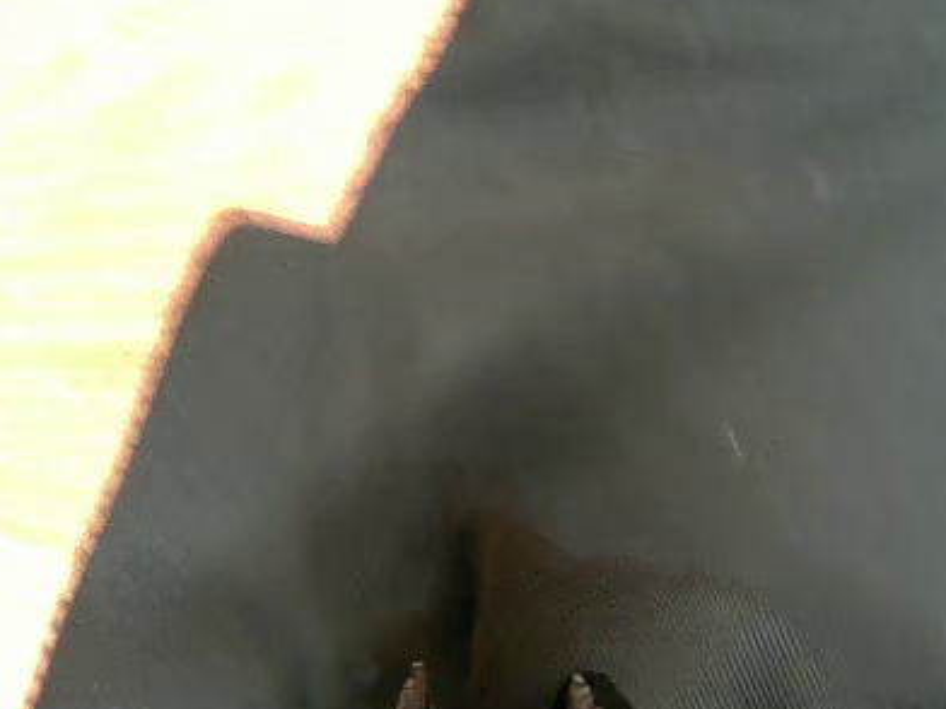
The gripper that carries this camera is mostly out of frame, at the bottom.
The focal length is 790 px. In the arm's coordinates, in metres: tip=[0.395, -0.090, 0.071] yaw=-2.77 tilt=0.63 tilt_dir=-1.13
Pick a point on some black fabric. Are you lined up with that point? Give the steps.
Black fabric: at (785, 295)
Where the gripper would land if lowered straight down: (512, 646)
Error right in the image ~ 0.062 m
Error up in the image ~ 0.078 m
Image right, in the arm's axes = (cos(yaw), sin(yaw)) = (cos(-2.77), sin(-2.77)) = (-0.932, -0.363)
Image up, in the arm's axes = (-sin(yaw), cos(yaw)) = (0.363, -0.932)
Move = error right * image right + error up * image up = 0.062 * (-0.932, -0.363) + 0.078 * (0.363, -0.932) = (-0.029, -0.095) m
Target = tip + move = (0.395, -0.090) + (-0.029, -0.095) = (0.366, -0.185) m
Distance to move = sqrt((-0.029)**2 + (-0.095)**2) = 0.099 m
Lined up (within 0.02 m)? 0.099 >= 0.02, so no
